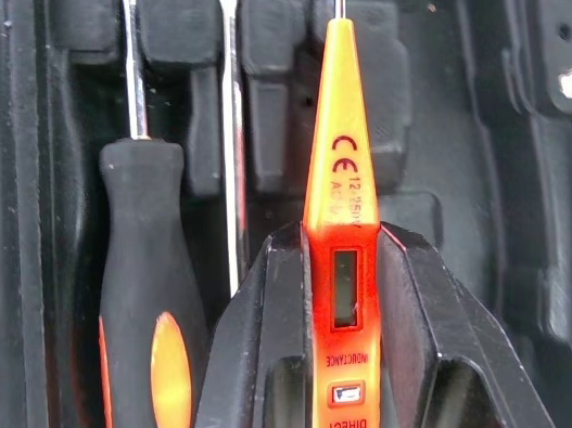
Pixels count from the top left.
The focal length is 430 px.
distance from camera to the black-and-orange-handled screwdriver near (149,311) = 9.2 centimeters
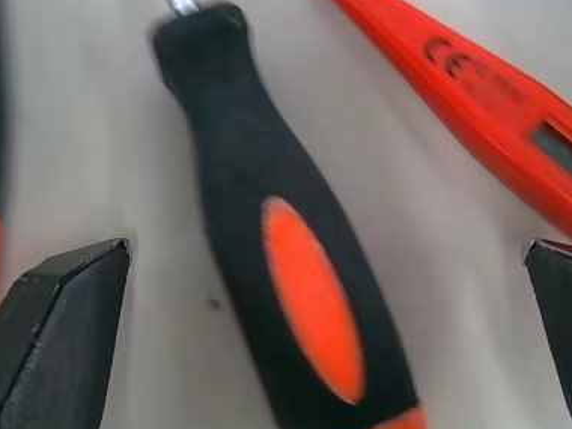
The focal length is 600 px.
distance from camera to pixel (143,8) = 12.2 centimeters
